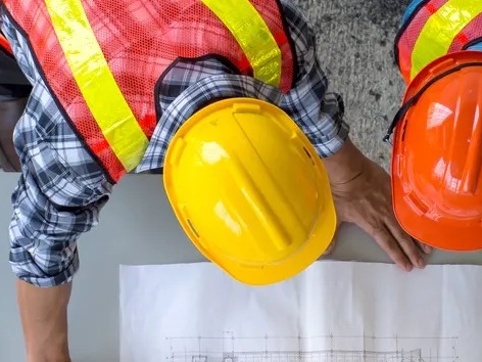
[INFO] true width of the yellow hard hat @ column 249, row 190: 0.2 metres
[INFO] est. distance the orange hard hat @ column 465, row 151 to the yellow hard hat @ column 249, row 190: 0.3 metres
